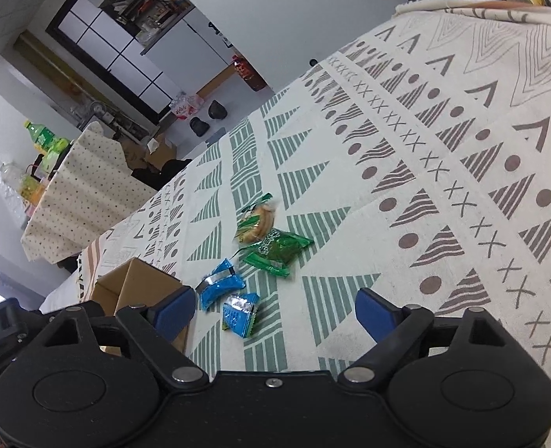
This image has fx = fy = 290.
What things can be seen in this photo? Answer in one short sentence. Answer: A patterned cloth holds small shiny wrapped packets and an open cardboard box, with bottles and other household items in the background.
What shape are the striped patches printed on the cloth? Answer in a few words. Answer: Mostly triangles
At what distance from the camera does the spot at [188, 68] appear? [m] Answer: 2.33 m
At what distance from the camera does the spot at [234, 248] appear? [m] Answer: 0.38 m
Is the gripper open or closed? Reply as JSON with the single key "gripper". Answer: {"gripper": "open"}
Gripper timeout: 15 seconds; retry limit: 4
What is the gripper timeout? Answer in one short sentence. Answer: The gripper timeout is 15 seconds.
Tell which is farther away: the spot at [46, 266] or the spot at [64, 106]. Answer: the spot at [64, 106]
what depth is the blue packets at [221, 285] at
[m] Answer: 0.33 m
